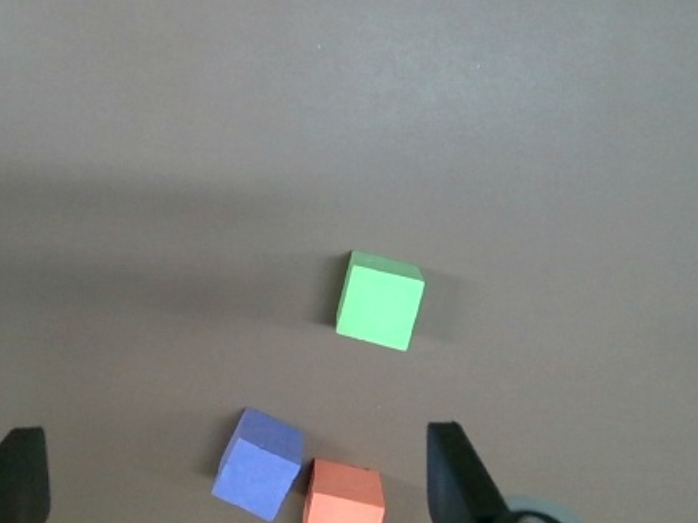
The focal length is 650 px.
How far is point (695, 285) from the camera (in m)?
0.563
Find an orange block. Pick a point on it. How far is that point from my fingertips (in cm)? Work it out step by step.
Where the fingertips would meet: at (239, 432), depth ~ 16.4 cm
Orange block: at (347, 503), depth ~ 54.6 cm
Forward = object depth - fingertip depth = 54.6 - 16.4 = 38.2 cm
Right of the fingertips ~ 6.6 cm
Down from the fingertips ~ 20.1 cm
Straight-line distance = sqrt(forward**2 + right**2 + down**2) = sqrt(38.2**2 + 6.6**2 + 20.1**2) = 43.7 cm
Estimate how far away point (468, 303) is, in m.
0.575
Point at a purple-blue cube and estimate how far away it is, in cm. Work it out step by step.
Pixel: (262, 462)
Opposite edges: (240, 506), (280, 422)
Apparent span = sqrt((280 - 240)**2 + (506 - 422)**2) = 93 px
True span ~ 7.8 cm
Depth = focal length * true span / apparent span = 650 * 7.8 / 93 = 54.5 cm
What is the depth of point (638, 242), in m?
0.561
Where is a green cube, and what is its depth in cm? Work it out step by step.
Pixel: (383, 287)
Opposite edges: (344, 291), (418, 310)
Apparent span = sqrt((418 - 344)**2 + (310 - 291)**2) = 76 px
True span ~ 6.2 cm
Depth = focal length * true span / apparent span = 650 * 6.2 / 76 = 53.0 cm
